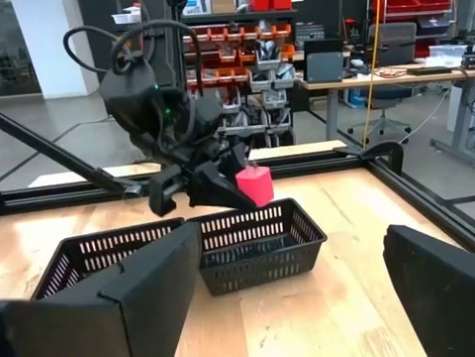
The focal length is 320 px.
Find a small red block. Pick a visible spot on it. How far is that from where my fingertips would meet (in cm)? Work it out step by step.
Where the fingertips would meet: pixel (291, 234), depth ≈ 10.9 cm
Small red block: pixel (254, 182), depth ≈ 36.7 cm
Ahead = object depth - fingertip depth = 36.7 - 10.9 = 25.8 cm
Right of the fingertips ≈ -1.7 cm
Down from the fingertips ≈ -1.6 cm
Total distance = sqrt(ahead^2 + right^2 + down^2) = sqrt(25.8^2 + (-1.7)^2 + (-1.6)^2) = 25.9 cm
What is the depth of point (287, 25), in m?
2.037
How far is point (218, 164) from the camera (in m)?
0.396
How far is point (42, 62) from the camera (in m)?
4.446
